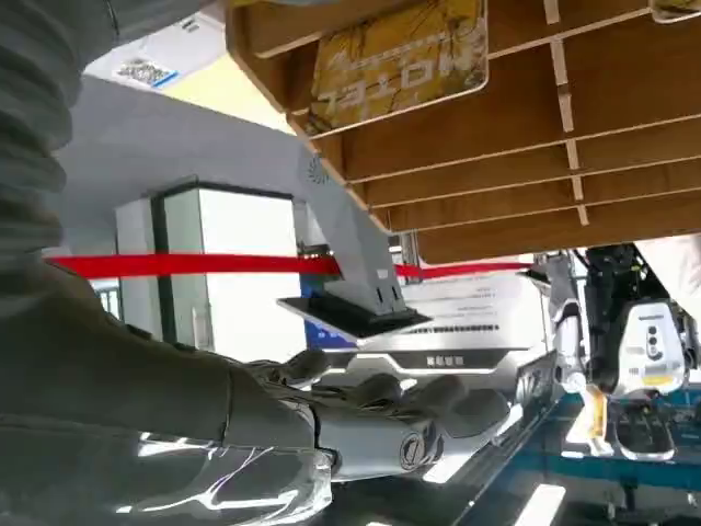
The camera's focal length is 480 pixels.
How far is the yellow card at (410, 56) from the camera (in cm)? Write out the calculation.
Real span ~ 5.6 cm
Edge pixels: (311, 85), (487, 35)
Span in pixels = sqrt((487 - 311)**2 + (85 - 35)**2) = 183 px
Depth = focal length * real span / span in pixels = 480 * 5.6 / 183 = 14.7 cm
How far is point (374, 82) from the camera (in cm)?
13.8
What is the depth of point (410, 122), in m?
0.217
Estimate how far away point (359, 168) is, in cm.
22.6
